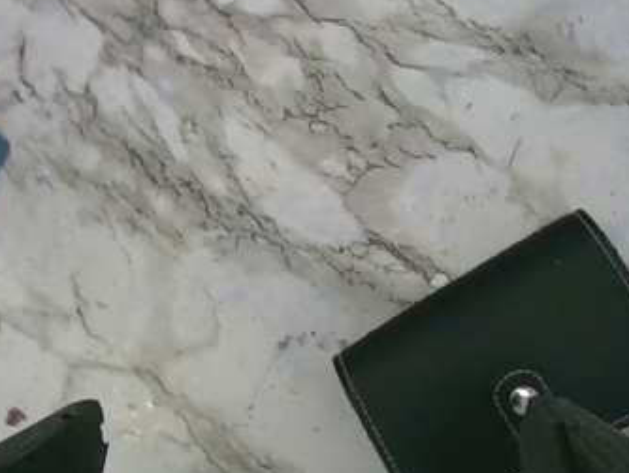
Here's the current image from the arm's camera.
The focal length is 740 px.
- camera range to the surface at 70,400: 30.7 cm
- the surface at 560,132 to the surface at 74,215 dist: 20.3 cm
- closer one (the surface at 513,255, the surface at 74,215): the surface at 513,255
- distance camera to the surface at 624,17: 28.8 cm
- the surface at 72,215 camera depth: 32.4 cm
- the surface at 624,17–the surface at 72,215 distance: 23.8 cm
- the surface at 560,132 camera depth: 28.4 cm
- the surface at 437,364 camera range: 25.3 cm
